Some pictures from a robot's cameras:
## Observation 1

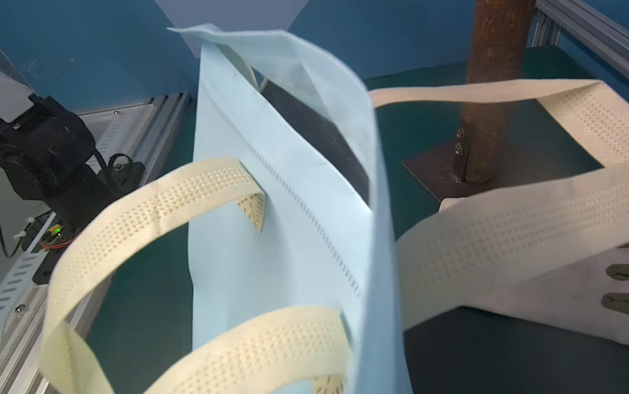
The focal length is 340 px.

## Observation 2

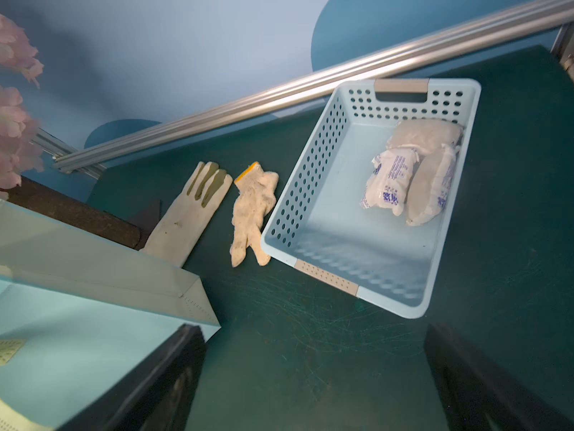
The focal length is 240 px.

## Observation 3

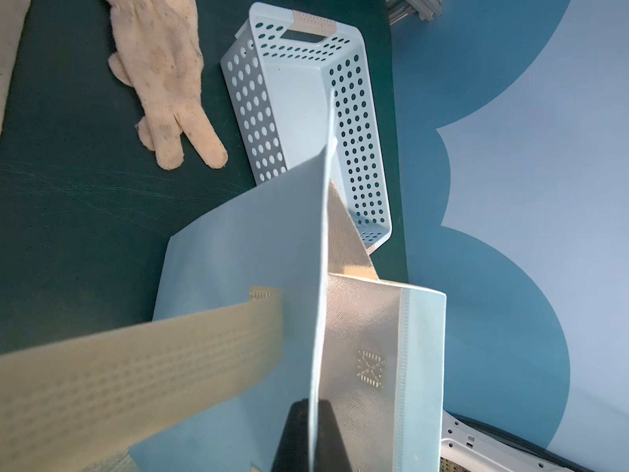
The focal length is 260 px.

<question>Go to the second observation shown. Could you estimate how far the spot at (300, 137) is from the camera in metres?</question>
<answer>0.513 m</answer>
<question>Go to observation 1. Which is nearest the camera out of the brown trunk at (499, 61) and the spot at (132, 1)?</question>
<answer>the brown trunk at (499, 61)</answer>
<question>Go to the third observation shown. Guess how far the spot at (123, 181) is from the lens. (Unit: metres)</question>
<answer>0.260 m</answer>
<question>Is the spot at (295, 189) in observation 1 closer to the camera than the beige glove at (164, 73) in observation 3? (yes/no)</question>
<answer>yes</answer>
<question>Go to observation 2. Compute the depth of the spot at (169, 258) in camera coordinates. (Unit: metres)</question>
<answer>0.513 m</answer>
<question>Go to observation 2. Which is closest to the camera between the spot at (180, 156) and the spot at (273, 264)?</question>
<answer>the spot at (273, 264)</answer>
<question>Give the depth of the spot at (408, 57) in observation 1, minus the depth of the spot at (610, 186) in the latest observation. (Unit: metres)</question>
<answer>0.195 m</answer>
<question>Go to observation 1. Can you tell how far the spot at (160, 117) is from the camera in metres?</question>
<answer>0.706 m</answer>
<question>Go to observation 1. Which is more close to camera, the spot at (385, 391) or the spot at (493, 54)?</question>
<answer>the spot at (385, 391)</answer>
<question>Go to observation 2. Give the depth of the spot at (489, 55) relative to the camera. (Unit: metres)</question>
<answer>0.389 m</answer>
